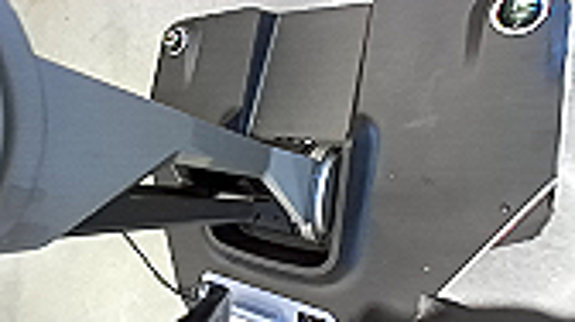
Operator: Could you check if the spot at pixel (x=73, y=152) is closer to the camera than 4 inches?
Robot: no
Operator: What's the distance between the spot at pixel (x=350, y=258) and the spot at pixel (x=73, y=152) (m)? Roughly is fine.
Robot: 0.33 meters
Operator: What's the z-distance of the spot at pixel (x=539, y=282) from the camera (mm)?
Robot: 551 millimeters
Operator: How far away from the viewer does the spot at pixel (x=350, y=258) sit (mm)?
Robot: 392 millimeters
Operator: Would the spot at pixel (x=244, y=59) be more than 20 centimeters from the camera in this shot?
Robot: yes
